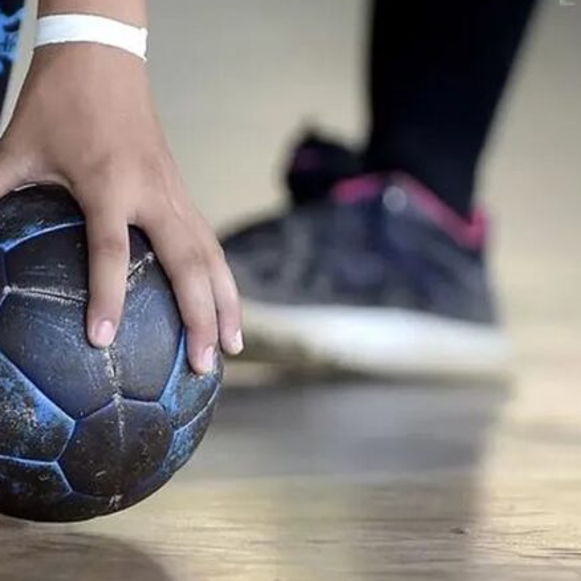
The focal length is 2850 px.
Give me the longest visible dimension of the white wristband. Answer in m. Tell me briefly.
About 0.06 meters, I think.
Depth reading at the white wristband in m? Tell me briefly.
1.41 meters, roughly.
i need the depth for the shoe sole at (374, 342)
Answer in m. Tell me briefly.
Roughly 2.11 meters.
